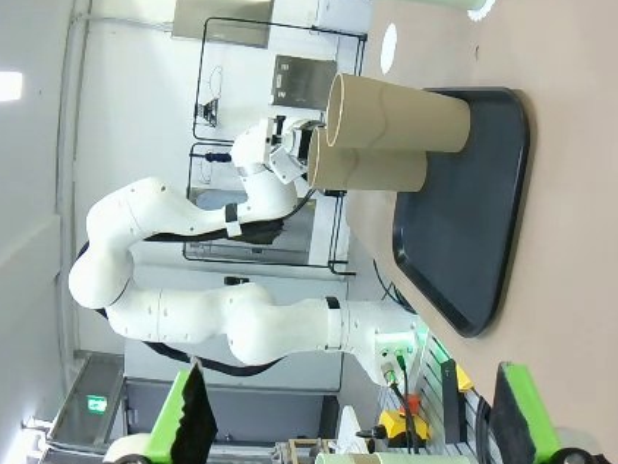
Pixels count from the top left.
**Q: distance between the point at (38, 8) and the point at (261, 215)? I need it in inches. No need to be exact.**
They're about 120 inches apart.

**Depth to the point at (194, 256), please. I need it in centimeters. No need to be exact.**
Estimated at 440 centimeters.

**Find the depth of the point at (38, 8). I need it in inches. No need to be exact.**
120 inches or so.

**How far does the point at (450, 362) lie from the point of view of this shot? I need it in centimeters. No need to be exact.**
Depth: 89 centimeters.

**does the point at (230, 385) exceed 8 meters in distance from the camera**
no

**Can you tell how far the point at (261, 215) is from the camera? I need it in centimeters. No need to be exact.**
Its depth is about 102 centimeters.

